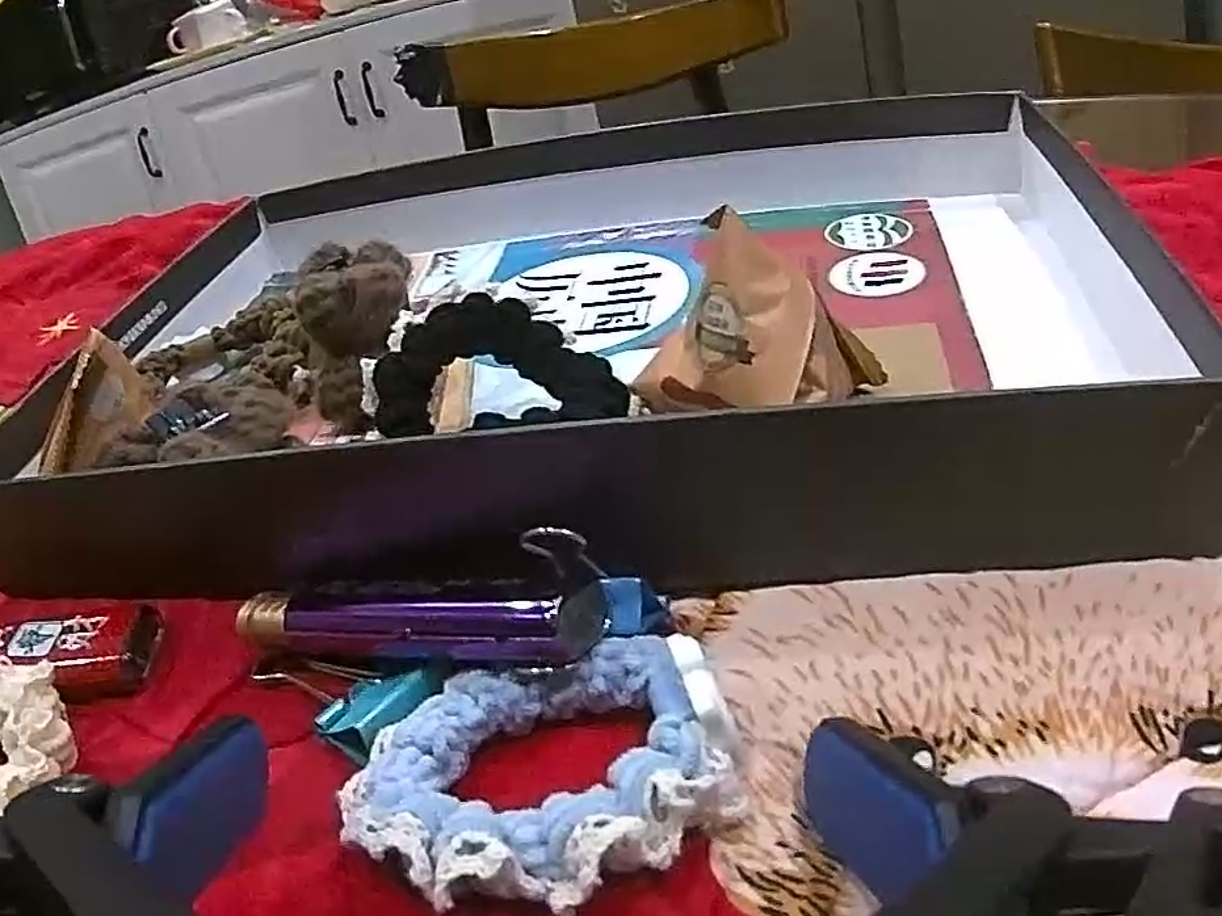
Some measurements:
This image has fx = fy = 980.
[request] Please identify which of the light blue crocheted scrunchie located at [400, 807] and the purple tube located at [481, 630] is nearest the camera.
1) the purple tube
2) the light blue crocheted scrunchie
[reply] 2
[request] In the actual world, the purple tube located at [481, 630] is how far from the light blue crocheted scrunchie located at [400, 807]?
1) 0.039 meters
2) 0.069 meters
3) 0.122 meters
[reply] 1
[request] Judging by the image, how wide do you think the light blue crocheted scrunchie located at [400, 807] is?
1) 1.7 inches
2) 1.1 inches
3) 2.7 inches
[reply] 3
